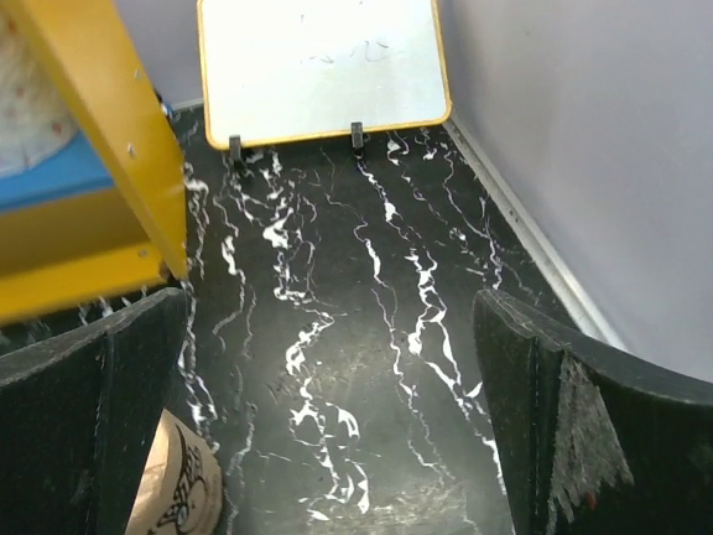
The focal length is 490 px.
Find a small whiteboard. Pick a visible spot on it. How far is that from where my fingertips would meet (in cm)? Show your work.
Where the fingertips would meet: pixel (328, 297), depth ≈ 14.9 cm
Small whiteboard: pixel (323, 55), depth ≈ 59.8 cm
Forward = object depth - fingertip depth = 59.8 - 14.9 = 44.9 cm
Right of the fingertips ≈ -3.0 cm
Down from the fingertips ≈ -24.7 cm
Total distance = sqrt(forward^2 + right^2 + down^2) = sqrt(44.9^2 + (-3.0)^2 + (-24.7)^2) = 51.3 cm
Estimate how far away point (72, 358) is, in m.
0.088
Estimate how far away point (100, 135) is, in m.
0.363
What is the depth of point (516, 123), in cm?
52.4
